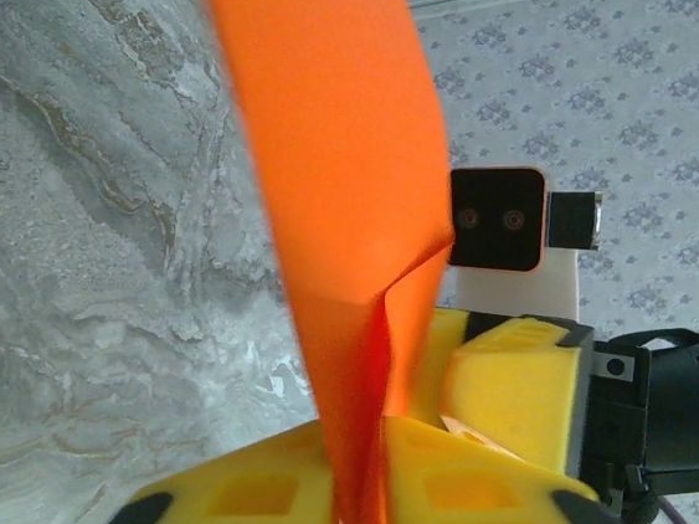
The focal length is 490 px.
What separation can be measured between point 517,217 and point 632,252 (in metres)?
0.562

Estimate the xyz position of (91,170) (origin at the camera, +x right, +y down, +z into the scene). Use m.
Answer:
(-0.148, -0.052, 0.278)

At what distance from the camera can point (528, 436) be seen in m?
0.117

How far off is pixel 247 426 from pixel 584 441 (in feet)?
1.063

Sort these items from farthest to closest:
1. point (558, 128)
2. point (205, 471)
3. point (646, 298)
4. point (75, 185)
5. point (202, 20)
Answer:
point (558, 128) → point (646, 298) → point (202, 20) → point (75, 185) → point (205, 471)

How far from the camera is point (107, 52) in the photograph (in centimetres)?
29.2

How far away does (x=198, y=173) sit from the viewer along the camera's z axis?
378 mm

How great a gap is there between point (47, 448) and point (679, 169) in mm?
750

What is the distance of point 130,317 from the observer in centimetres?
30.4

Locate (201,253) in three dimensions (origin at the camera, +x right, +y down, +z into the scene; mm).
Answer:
(-115, -6, 379)

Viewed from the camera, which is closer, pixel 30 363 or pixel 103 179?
pixel 30 363

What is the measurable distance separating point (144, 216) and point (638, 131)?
2.135 feet

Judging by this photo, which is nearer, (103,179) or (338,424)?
(338,424)

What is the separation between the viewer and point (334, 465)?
0.229 feet

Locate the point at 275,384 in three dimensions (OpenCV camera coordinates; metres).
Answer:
(-0.074, 0.122, 0.488)

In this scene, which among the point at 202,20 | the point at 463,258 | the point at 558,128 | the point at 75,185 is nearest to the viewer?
the point at 463,258

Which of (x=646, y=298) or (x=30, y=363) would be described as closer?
(x=30, y=363)

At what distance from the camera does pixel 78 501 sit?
0.260 m

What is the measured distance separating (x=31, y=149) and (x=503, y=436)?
0.830 feet

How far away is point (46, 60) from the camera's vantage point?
25.2 centimetres

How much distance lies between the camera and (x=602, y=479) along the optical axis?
166 mm

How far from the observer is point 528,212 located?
0.193 metres

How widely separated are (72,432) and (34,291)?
0.079 m
